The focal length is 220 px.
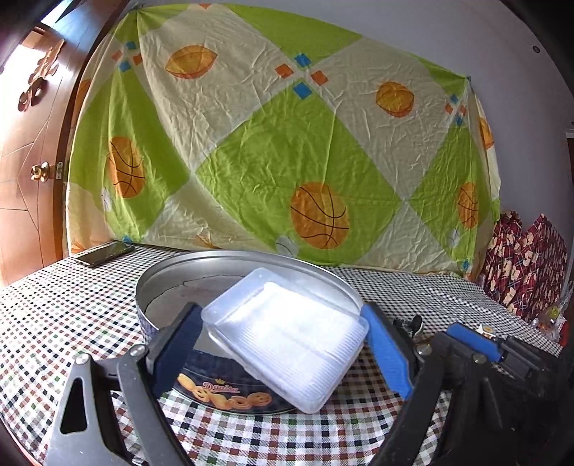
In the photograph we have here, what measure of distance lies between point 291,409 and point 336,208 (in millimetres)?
456

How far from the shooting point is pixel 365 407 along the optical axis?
15.5cm

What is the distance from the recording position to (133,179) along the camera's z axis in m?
0.45

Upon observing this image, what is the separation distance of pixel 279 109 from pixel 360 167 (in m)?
0.24

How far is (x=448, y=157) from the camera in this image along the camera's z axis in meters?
0.51

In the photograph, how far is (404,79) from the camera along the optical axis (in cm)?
44.2

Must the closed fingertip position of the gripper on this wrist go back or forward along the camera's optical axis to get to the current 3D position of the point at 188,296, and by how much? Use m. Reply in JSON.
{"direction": "forward", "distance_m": 0.175}

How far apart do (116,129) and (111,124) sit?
0.03 metres

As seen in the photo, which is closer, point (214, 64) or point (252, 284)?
point (252, 284)

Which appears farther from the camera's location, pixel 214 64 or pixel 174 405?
pixel 214 64

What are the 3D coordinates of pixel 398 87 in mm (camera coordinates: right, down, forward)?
(345, -464, 450)

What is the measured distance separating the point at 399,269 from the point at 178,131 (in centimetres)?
71.4

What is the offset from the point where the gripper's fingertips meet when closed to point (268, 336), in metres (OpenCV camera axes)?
(-0.006, 0.010, -0.031)

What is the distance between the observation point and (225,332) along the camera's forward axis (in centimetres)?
10.1

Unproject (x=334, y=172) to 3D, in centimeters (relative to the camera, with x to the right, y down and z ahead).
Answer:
(13.1, -17.6, 49.7)

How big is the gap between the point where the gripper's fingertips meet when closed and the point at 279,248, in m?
0.43

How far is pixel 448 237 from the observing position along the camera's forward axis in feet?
1.87

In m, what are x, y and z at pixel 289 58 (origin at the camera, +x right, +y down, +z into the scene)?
(0.023, -0.480, 0.412)

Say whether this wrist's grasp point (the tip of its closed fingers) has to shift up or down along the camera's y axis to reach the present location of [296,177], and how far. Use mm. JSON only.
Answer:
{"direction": "up", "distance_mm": 193}

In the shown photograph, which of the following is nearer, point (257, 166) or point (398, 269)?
point (257, 166)

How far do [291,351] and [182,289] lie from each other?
0.27m

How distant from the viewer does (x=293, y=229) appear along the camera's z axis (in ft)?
1.75

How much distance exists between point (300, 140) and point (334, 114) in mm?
117

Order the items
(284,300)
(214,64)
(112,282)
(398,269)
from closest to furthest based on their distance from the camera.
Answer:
(284,300) < (112,282) < (214,64) < (398,269)

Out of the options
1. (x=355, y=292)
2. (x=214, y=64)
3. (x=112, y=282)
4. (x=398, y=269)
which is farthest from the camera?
(x=398, y=269)

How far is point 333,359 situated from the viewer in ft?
0.30

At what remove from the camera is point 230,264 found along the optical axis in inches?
14.75
